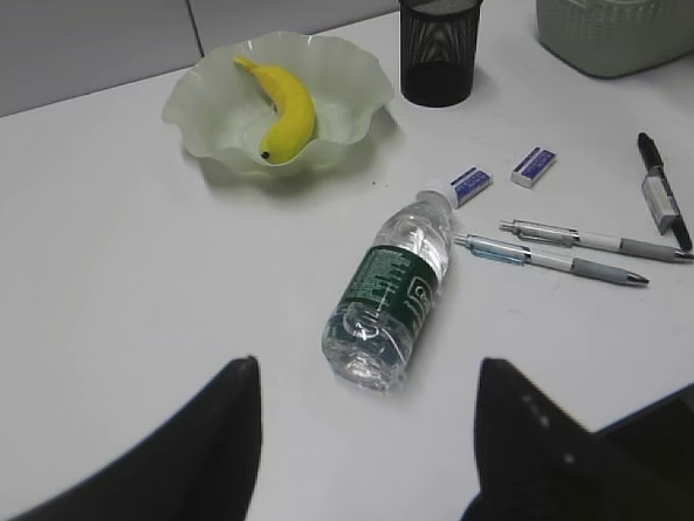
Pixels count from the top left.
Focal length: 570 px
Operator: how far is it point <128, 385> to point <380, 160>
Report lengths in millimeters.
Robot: 296 millimeters
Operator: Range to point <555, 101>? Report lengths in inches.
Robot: 23.3 inches
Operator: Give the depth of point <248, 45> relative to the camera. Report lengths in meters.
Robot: 0.611 meters
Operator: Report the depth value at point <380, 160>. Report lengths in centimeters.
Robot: 55.0 centimeters
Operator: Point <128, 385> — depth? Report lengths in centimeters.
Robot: 40.9 centimeters
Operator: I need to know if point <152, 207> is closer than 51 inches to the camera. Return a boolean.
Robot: true
